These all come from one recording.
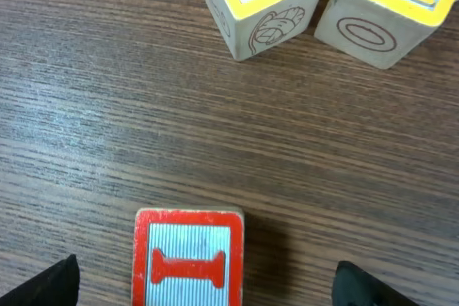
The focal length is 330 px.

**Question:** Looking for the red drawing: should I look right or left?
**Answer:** right

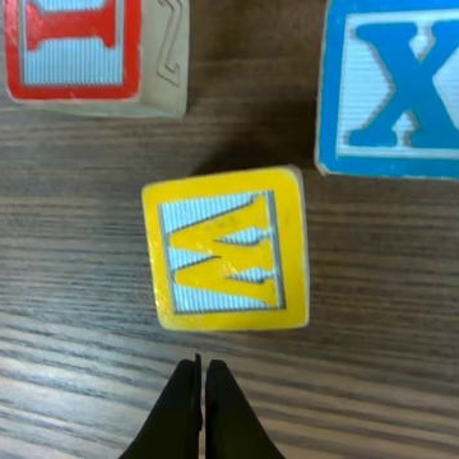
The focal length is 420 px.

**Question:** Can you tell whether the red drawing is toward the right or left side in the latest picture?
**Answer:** left

